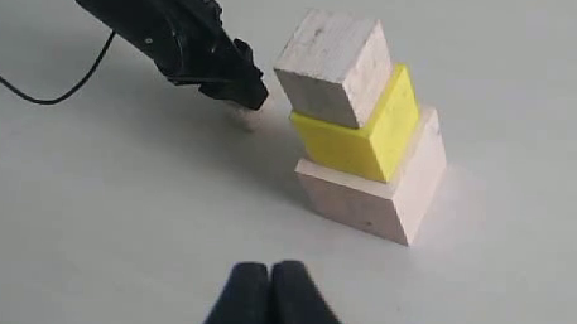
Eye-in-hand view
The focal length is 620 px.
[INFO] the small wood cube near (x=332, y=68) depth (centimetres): 35.8
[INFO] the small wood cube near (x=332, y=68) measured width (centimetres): 6.9
